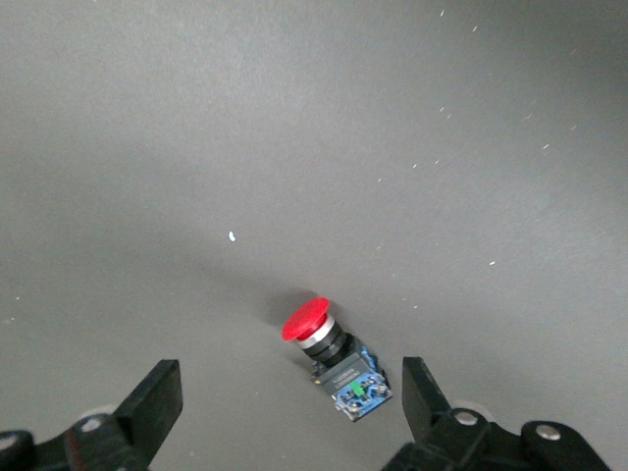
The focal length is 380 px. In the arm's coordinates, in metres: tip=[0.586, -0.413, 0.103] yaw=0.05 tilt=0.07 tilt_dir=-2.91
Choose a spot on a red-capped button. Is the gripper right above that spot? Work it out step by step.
Red-capped button: pixel (308, 319)
Where the gripper would land: (309, 327)
Gap right in the picture ≈ 0.000 m
Gap up in the picture ≈ 0.005 m
Picture right, in the arm's axes = (cos(yaw), sin(yaw)) = (cos(0.05), sin(0.05)) = (0.999, 0.050)
Picture up, in the arm's axes = (-sin(yaw), cos(yaw)) = (-0.050, 0.999)
Move = gap right × picture right + gap up × picture up = 0.000 × (0.999, 0.050) + 0.005 × (-0.050, 0.999) = (0.000, 0.005) m
New position = tip + move = (0.586, -0.413) + (0.000, 0.005) = (0.586, -0.408) m
Length of the move = √(0.000² + 0.005²) = 0.005 m
Lined up (within 0.02 m)? 0.005 < 0.02, so yes
